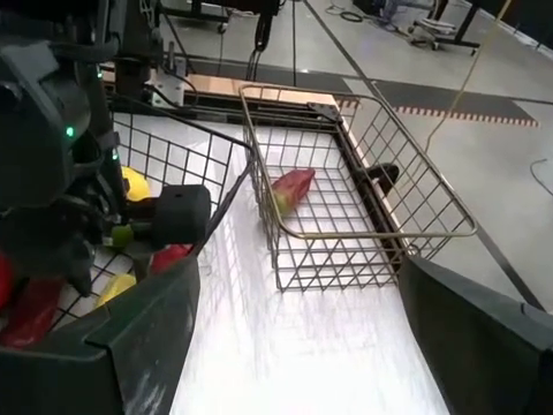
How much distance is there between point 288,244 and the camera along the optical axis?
49.2cm

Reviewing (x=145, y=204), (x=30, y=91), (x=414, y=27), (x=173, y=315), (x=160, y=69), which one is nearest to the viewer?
(x=173, y=315)

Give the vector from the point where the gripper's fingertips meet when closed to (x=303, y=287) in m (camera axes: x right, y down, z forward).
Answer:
(0.025, 0.076, 0.338)

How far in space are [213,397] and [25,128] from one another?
10.72 inches

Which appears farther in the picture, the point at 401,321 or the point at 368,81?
the point at 368,81

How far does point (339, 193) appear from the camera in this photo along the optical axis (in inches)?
23.48

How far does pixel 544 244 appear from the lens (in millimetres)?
2113

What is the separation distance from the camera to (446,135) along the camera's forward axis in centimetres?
287.5

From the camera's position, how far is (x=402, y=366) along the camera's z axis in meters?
0.40

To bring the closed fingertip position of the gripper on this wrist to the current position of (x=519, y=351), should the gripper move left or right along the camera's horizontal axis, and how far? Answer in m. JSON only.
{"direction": "right", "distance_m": 0.036}

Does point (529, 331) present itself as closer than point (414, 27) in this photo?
Yes

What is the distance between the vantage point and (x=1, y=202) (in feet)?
0.62

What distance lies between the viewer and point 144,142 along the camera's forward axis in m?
0.59

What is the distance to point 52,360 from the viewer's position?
4.7cm

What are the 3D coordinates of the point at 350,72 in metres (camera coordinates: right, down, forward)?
(0.664, -1.213, 3.399)

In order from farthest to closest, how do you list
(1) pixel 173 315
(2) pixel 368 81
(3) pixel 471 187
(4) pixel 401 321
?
(2) pixel 368 81 → (3) pixel 471 187 → (4) pixel 401 321 → (1) pixel 173 315

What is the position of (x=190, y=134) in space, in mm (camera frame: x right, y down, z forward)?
(-146, -124, 634)

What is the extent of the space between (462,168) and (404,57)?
204.4cm

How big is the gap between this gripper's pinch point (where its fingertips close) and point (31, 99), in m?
0.15

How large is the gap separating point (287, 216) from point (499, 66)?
201.30 inches

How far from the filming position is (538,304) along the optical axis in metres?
1.75

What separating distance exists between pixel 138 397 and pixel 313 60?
11.846 ft

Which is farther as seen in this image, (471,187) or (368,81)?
(368,81)

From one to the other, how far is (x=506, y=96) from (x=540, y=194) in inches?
68.70

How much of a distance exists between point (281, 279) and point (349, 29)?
4613 millimetres

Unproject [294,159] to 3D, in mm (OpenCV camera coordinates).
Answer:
(30, -81, 642)

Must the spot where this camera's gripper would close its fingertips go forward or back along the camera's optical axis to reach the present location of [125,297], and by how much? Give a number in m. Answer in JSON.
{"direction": "back", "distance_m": 0.031}
